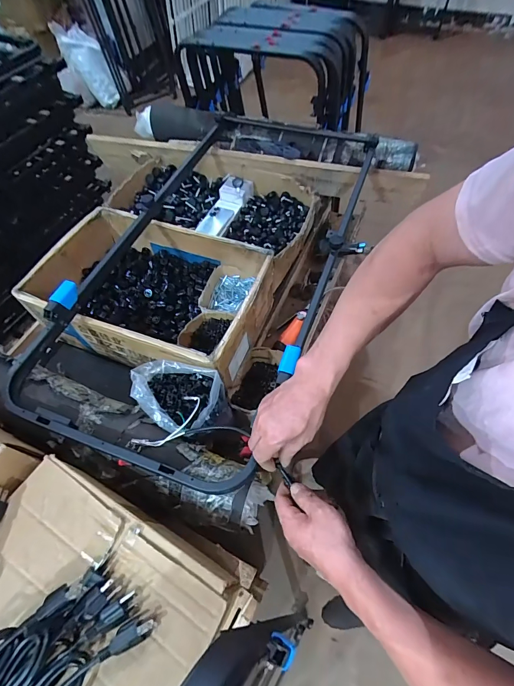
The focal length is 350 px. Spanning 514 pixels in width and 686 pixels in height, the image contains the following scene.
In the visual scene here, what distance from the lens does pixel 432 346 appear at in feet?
5.388

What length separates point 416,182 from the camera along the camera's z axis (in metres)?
1.027

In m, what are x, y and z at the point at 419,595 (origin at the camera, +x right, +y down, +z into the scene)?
(0.210, 0.324, 0.431)

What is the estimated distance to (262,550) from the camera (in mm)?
1178

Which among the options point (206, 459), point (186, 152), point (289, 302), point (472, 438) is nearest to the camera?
point (472, 438)

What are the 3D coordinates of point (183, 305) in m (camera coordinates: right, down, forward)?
(-0.198, -0.100, 0.941)

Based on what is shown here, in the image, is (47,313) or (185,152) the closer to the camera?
(47,313)

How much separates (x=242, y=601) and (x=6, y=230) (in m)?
1.944

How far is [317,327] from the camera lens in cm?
97.2

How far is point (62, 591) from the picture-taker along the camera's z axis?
0.417 m

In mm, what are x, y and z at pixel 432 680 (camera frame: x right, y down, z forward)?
(167, 319, 315)

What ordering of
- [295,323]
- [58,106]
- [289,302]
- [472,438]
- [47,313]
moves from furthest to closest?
[58,106], [289,302], [295,323], [47,313], [472,438]

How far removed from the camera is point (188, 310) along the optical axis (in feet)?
3.079

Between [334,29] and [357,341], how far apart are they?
136.5cm

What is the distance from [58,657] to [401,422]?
481 mm

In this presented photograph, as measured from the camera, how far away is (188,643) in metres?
0.400

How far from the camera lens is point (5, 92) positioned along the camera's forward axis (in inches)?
71.48

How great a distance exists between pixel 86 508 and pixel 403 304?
52.6 centimetres

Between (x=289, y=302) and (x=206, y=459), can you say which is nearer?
(x=206, y=459)

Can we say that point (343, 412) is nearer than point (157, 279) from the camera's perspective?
No

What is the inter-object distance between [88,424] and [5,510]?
16.5cm

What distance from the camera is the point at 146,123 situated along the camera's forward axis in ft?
4.611

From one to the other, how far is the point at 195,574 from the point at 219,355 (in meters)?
0.372
